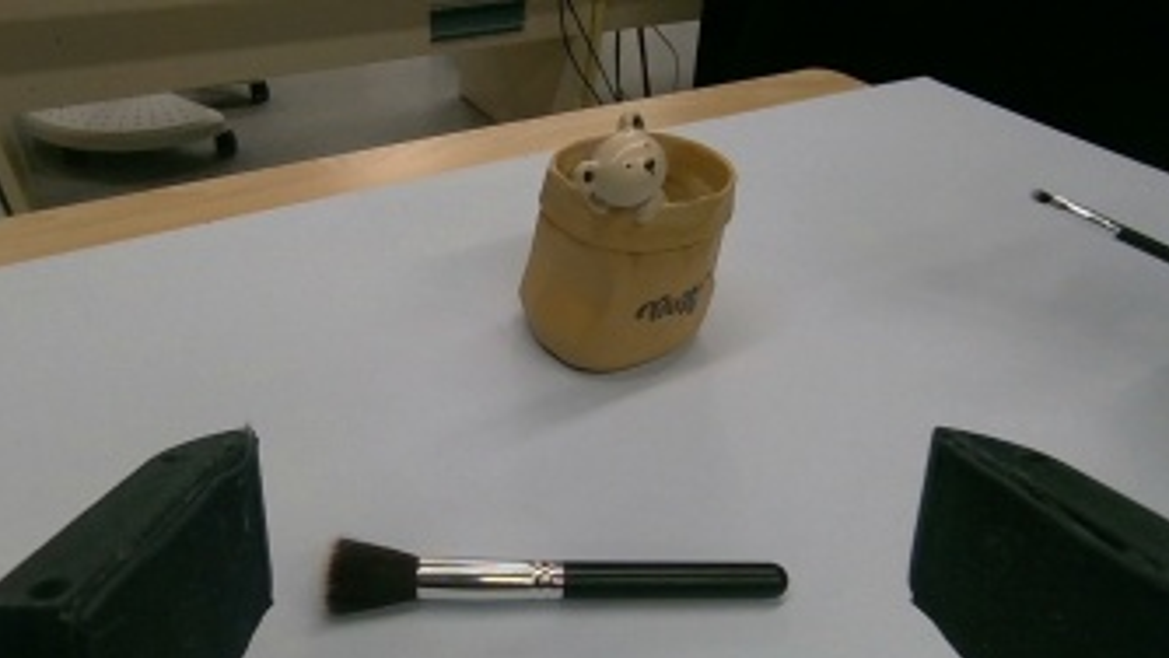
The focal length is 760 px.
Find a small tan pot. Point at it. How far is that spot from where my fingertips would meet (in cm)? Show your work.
Where the fingertips would meet: at (577, 470), depth ≈ 11.4 cm
Small tan pot: at (617, 281), depth ≈ 29.7 cm
Forward = object depth - fingertip depth = 29.7 - 11.4 = 18.3 cm
Right of the fingertips ≈ 3.1 cm
Down from the fingertips ≈ -6.2 cm
Distance = √(forward² + right² + down²) = √(18.3² + 3.1² + (-6.2)²) = 19.6 cm
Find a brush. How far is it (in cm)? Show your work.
Pixel: (379, 575)
Edges: (330, 577), (785, 577)
Span in pixels = 785 - 330 = 455 px
Real span ≈ 14.4 cm
Depth = focal length · real span / span in pixels = 760 · 14.4 / 455 = 24.1 cm
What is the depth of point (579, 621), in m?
0.24
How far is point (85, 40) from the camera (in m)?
1.21
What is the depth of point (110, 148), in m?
1.68
